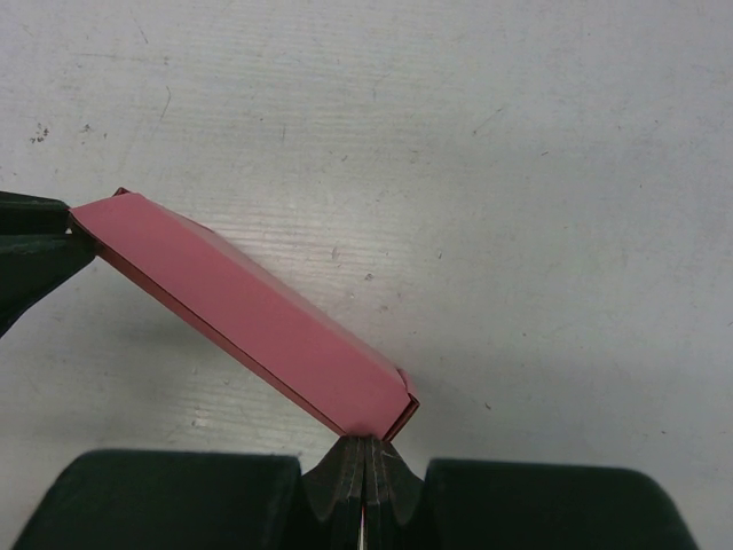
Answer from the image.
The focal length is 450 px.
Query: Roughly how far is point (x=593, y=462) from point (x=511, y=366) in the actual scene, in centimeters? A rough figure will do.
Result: 6 centimeters
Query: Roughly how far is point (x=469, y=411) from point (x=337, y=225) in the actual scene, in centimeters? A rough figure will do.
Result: 11 centimeters
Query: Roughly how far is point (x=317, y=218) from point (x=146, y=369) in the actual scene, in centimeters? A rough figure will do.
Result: 12 centimeters
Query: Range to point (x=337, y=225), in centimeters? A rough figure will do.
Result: 23 centimeters
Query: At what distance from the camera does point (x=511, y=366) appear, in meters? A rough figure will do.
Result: 0.22 meters
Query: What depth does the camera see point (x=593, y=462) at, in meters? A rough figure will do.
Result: 0.22 meters
